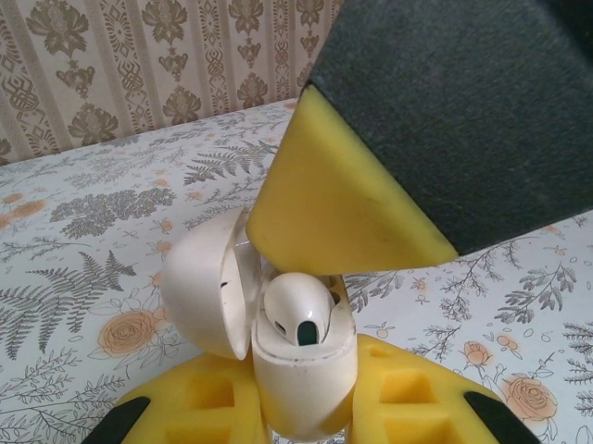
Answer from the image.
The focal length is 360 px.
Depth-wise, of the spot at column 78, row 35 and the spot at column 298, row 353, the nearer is the spot at column 298, row 353.
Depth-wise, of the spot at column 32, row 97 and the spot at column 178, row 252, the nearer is the spot at column 178, row 252.
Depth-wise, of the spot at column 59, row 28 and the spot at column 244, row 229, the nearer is the spot at column 244, row 229.
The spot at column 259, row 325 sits 2.8 inches from the camera.
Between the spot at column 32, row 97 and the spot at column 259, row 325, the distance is 22.4 inches.
